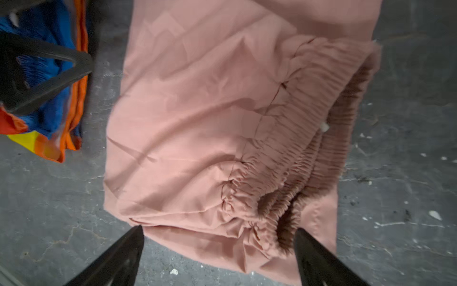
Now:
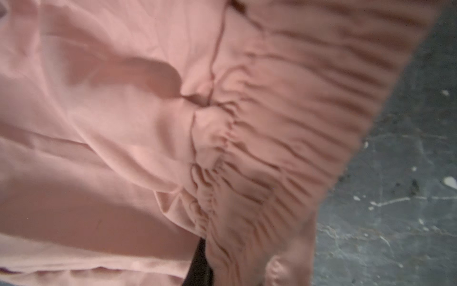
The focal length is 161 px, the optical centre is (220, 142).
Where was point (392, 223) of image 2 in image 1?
[392, 239]
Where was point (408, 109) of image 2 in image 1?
[398, 163]
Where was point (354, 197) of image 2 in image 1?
[363, 218]
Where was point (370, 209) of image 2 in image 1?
[376, 227]
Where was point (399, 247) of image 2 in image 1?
[399, 258]
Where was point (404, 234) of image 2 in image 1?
[403, 249]
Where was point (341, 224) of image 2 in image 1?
[354, 236]
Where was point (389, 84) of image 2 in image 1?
[383, 147]
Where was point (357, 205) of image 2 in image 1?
[365, 223]
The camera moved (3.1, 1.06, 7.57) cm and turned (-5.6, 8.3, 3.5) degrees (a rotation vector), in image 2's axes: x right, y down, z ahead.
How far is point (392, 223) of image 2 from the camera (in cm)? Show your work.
Match in image 1: (392, 239)
Lens distortion: small, but non-square pixels can throw off triangulation
Depth by eye ≈ 10.4 cm
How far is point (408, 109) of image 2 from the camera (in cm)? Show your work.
Match in image 1: (398, 163)
Lens distortion: small
With the camera's turn undone = (398, 163) rotated by (5.6, -8.3, -3.5) degrees = (353, 137)
Disparity in x = 353 − 408 = -55 px
Pixels from centre = 353 − 220 = 133 px
Depth = (focal length × move right − pixels from centre × move ahead) ÷ disparity = (161 × 3.1 − 133 × 7.57) ÷ (-55) = (499.1 − 1006.81) ÷ (-55) = -507.71 ÷ (-55) = 9.2 cm
